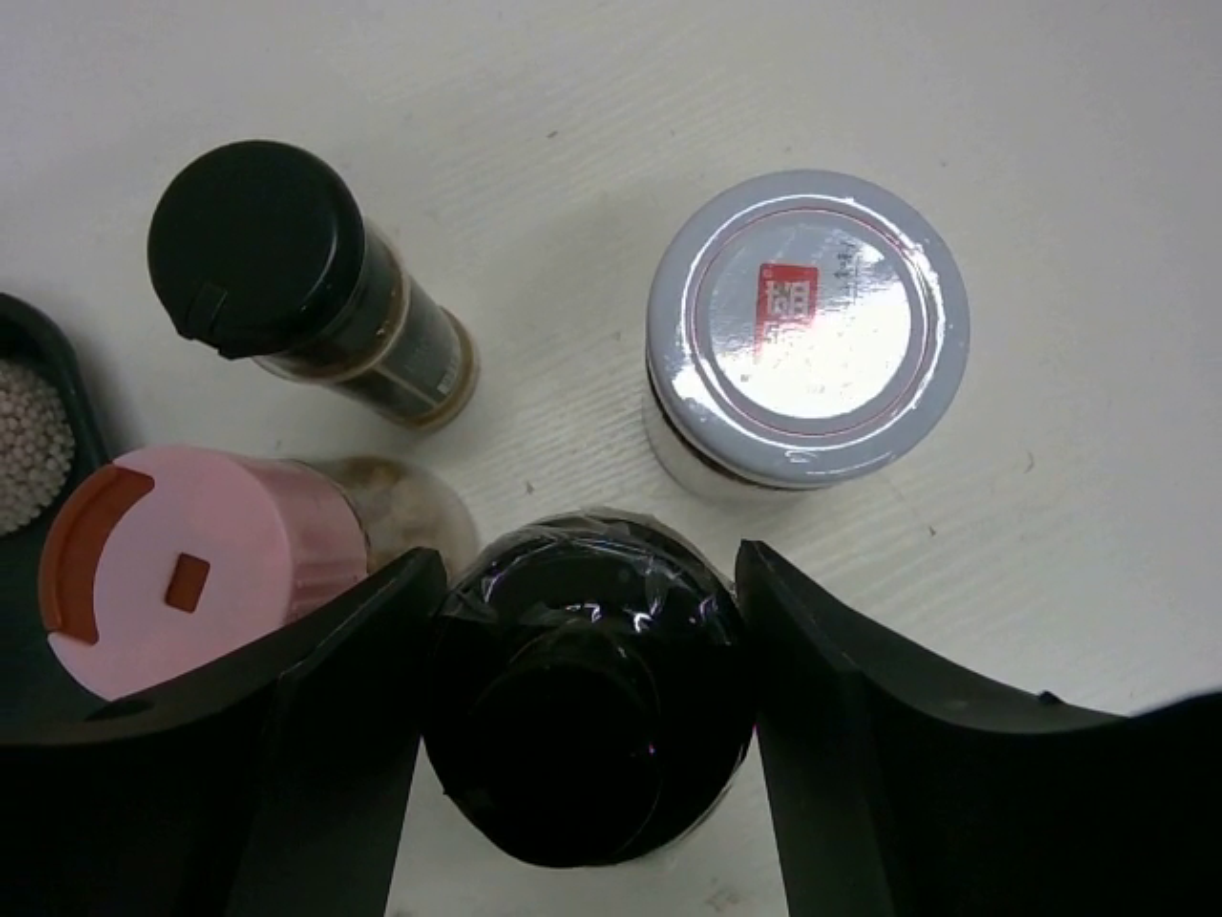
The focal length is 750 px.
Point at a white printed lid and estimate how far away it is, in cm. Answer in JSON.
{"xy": [808, 300], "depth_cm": 14.2}
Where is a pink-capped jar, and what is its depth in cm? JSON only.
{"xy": [184, 553], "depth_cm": 13.0}
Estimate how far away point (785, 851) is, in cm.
11.3
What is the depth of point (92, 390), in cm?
24.5
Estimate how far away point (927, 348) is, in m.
0.14
